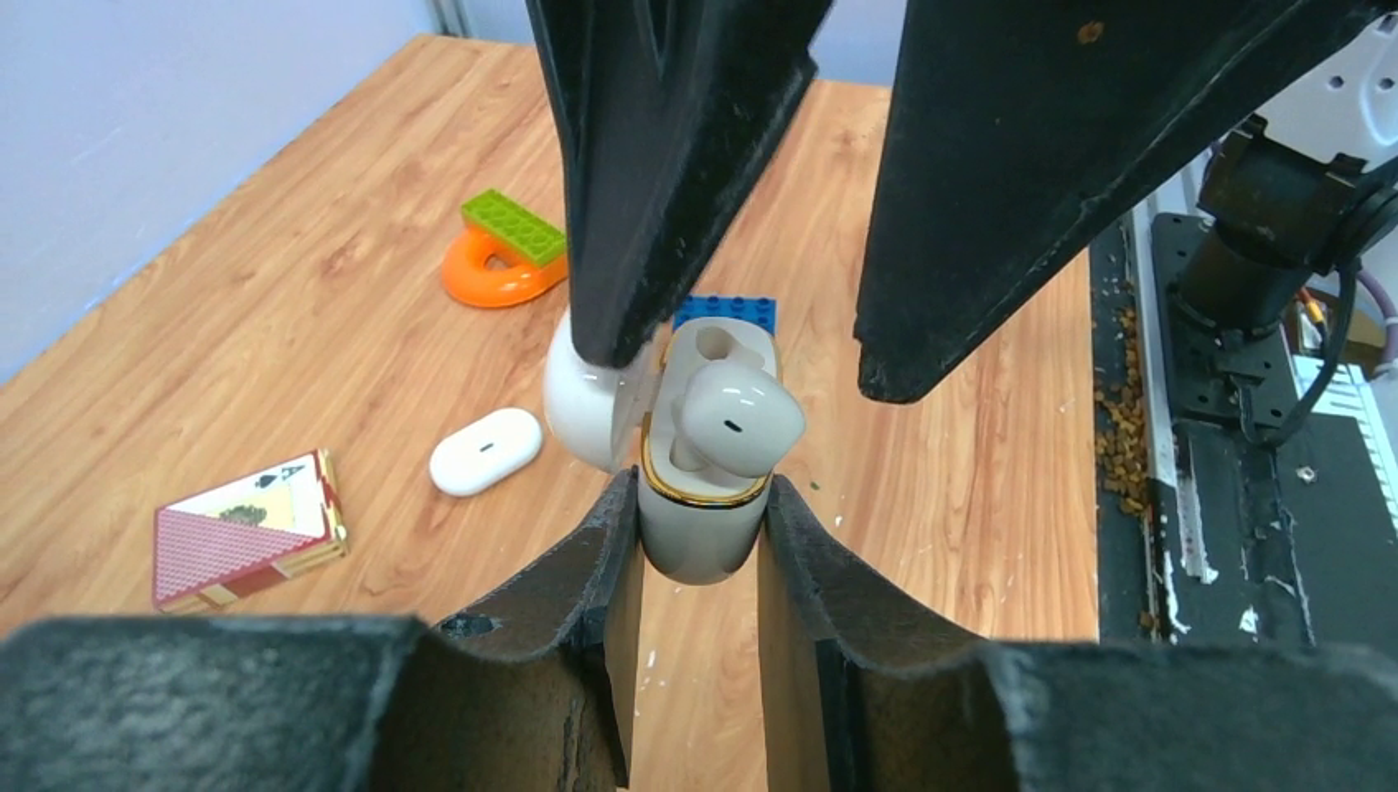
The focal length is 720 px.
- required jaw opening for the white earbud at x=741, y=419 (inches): 0.7
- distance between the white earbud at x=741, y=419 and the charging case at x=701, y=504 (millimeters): 18
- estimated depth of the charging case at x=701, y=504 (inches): 4.3
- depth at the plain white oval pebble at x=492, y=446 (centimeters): 41.1
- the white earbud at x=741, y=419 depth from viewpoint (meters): 0.096
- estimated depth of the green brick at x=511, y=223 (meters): 0.525
